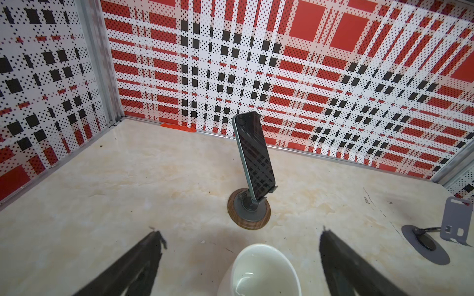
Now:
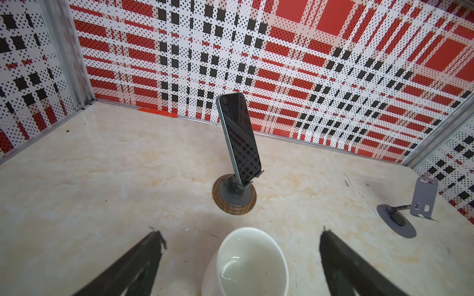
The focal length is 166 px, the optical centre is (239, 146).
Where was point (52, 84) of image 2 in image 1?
[91, 105]
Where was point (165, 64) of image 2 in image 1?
[186, 83]
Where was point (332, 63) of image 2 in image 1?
[348, 77]
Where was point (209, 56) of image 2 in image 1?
[226, 75]
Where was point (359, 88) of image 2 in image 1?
[378, 101]
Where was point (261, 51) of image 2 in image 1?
[275, 69]
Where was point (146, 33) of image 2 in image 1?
[170, 57]
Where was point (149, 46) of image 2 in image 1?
[172, 68]
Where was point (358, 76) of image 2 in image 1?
[376, 89]
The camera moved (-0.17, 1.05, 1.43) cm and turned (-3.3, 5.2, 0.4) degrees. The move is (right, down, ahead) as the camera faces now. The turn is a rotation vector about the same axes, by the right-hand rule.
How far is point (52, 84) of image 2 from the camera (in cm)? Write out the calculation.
Same point in image 1: (91, 105)
Lens distortion: small
Corrected for the turn = (91, 105) rotated by (3.3, -5.2, -0.4) degrees = (58, 92)
Parallax in y = 92 - 84 = 8 px, too small to triangulate
Estimated depth: about 41.7 cm
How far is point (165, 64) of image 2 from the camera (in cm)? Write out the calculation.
Same point in image 1: (186, 83)
Lens distortion: small
Corrected for the turn = (186, 83) rotated by (3.3, -5.2, -0.4) degrees = (167, 70)
Parallax in y = 70 - 64 = 6 px, too small to triangulate
Estimated depth: about 47.7 cm
